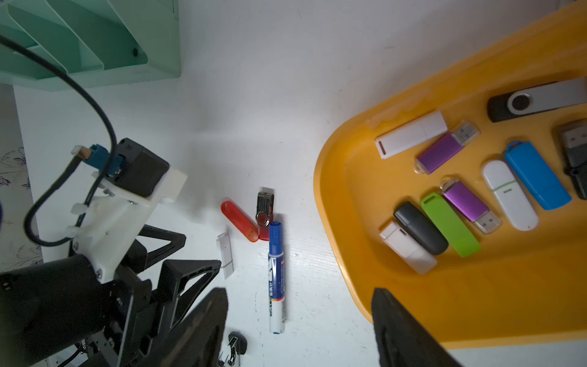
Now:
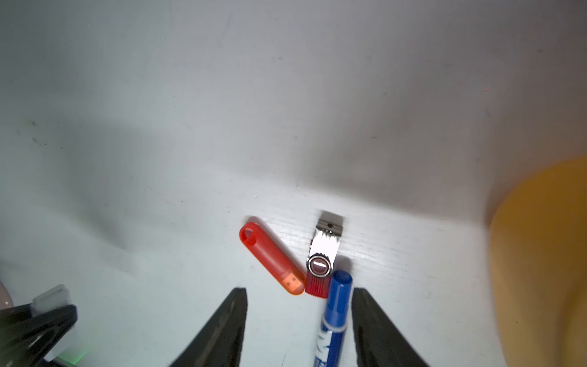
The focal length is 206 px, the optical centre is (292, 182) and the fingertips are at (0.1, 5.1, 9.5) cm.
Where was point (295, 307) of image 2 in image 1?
[257, 254]
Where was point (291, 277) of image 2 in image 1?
[250, 231]
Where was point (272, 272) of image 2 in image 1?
[240, 229]
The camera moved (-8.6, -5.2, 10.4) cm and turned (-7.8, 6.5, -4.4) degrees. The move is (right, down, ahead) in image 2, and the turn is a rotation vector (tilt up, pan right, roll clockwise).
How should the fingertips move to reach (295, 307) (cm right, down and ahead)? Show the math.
In image 1: (257, 254)
Lens distortion: small
Without the rotation = (257, 254) rotated by (7.8, -6.5, 4.4) degrees = (230, 222)
Shift in y = 222 - 307 = -85 px
Pixels from centre = 222 - 182 = 40 px
Depth = (focal length * move down - pixels from centre * move ahead) / shift = (206 * (-5.2) - 40 * 10.4) / (-85) = (-1071.2 - 416) / (-85) = -1487.2 / (-85) = 17.5 cm
Right of the camera ~ 0.2 cm
Down from the camera ~ 9.9 cm
Offset = (right, down, depth) - fingertips = (0.2, 9.9, 17.5) - (0.1, 5.1, 9.5) = (0.1, 4.8, 8.0) cm
Between the fingers? no
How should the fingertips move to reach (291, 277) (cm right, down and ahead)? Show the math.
In image 1: (250, 231)
Lens distortion: small
Without the rotation = (250, 231) rotated by (7.8, -6.5, 4.4) degrees = (224, 199)
Shift in y = 199 - 277 = -78 px
Pixels from centre = 199 - 182 = 17 px
Depth = (focal length * move down - pixels from centre * move ahead) / shift = (206 * (-5.2) - 17 * 10.4) / (-78) = (-1071.2 - 176.8) / (-78) = -1248 / (-78) = 16.0 cm
Right of the camera ~ -0.1 cm
Down from the camera ~ 6.9 cm
Offset = (right, down, depth) - fingertips = (-0.1, 6.9, 16.0) - (0.1, 5.1, 9.5) = (-0.2, 1.8, 6.5) cm
Between the fingers? no
